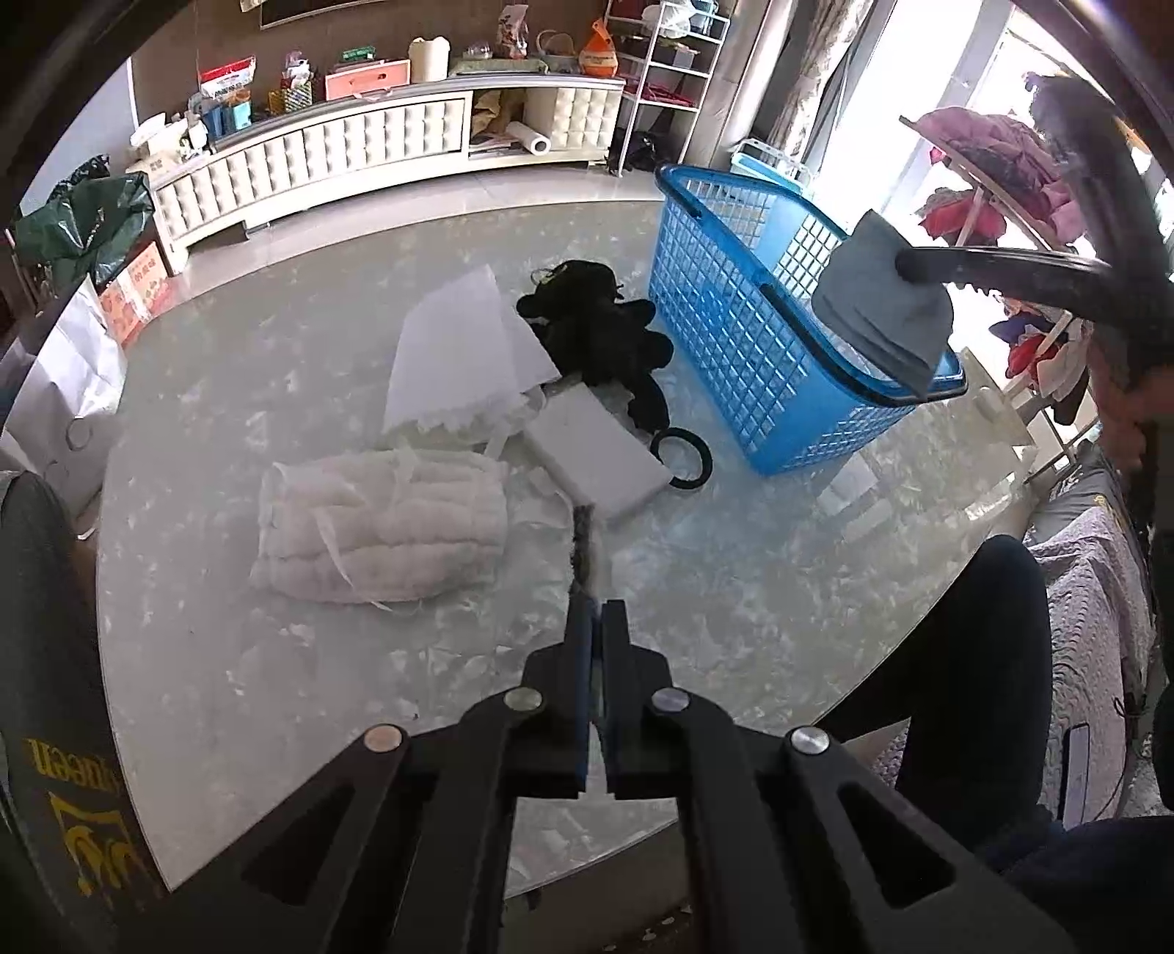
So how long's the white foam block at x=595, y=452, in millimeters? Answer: 93
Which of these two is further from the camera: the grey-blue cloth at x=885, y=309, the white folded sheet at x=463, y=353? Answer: white folded sheet
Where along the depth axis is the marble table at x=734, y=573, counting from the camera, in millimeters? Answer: 281
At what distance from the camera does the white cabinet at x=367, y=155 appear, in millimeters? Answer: 1025
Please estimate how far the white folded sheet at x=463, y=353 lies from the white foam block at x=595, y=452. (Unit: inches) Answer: 4.3
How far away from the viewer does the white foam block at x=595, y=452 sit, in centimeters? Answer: 29.0
